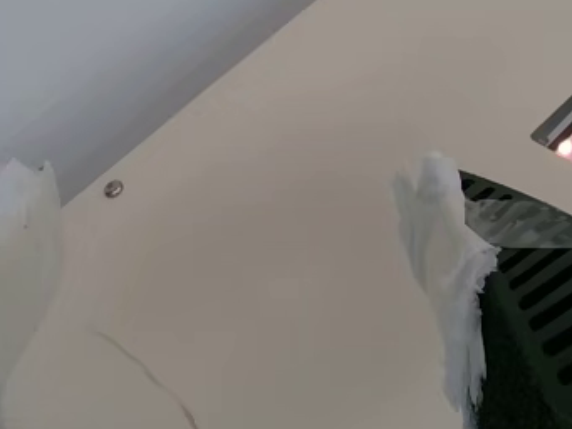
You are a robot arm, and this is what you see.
What is the range offset of the point at (71, 74) behind the point at (101, 341)?
A. 14.4 centimetres
B. 7.4 centimetres
Answer:
B.
What's the spatial distance between the point at (202, 113) and the point at (383, 247)?
A. 7.9 centimetres
B. 16.4 centimetres
C. 3.8 centimetres
D. 1.8 centimetres
Answer:
B.
How far away does the point at (202, 113) sit from the point where this was shot?
A. 79.5 centimetres
B. 43.7 centimetres
Answer:
B.
Which is closest to the camera between the point at (230, 109) and the point at (383, 247)?
A. the point at (383, 247)
B. the point at (230, 109)
Answer:
A.
